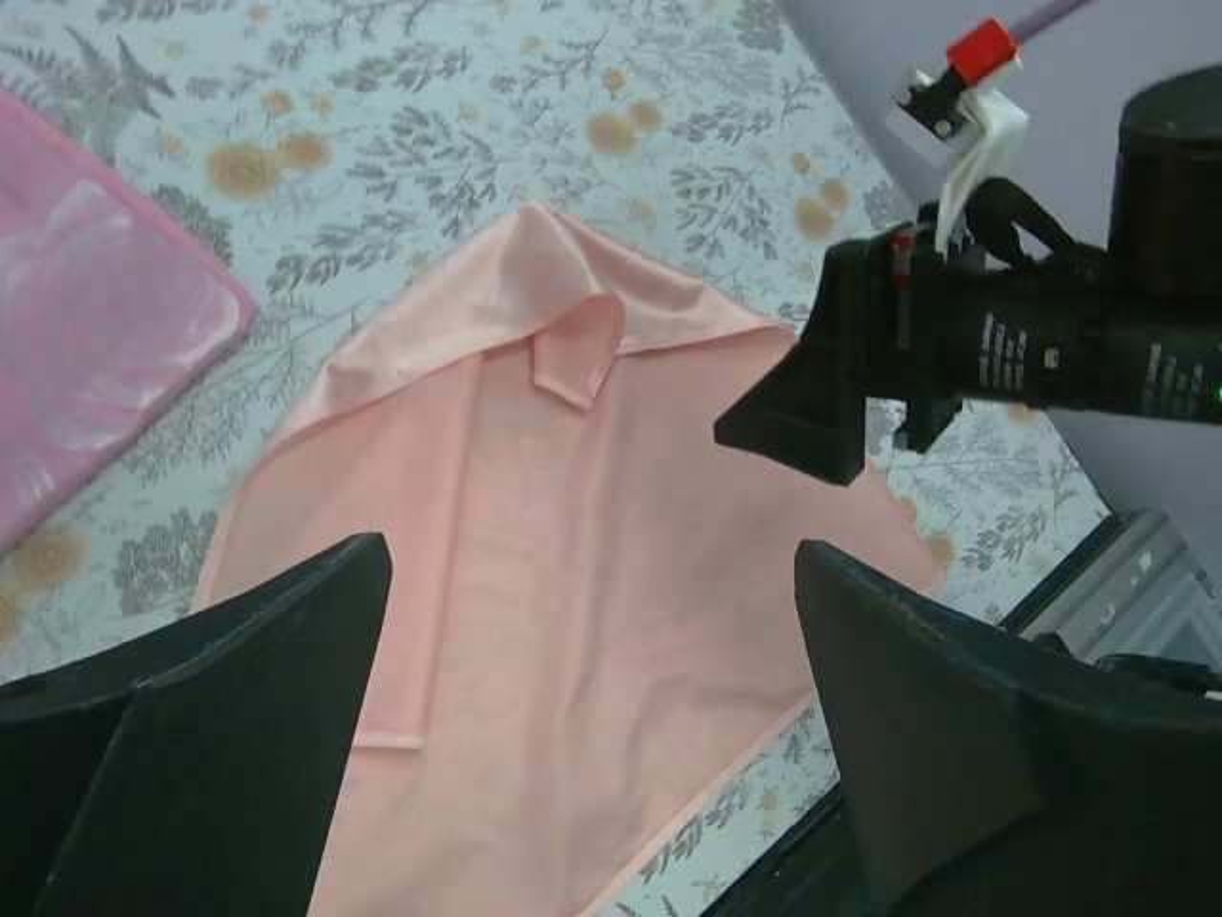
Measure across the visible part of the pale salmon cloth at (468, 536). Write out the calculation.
Real size ≈ 34.0 cm
Edges: (316, 378), (713, 792)
Size in the image = √((713 - 316)² + (792 - 378)²) = 574 px
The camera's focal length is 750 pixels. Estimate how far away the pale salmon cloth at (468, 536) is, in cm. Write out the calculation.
Depth = focal length × real size / size in the image = 750 × 34.0 / 574 = 44.4 cm
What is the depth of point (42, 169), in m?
0.403
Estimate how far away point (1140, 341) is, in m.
0.263
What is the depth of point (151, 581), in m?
0.377
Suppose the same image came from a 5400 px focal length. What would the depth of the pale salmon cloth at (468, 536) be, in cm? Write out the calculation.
Depth = focal length × real size / size in the image = 5400 × 34.0 / 574 = 319.9 cm
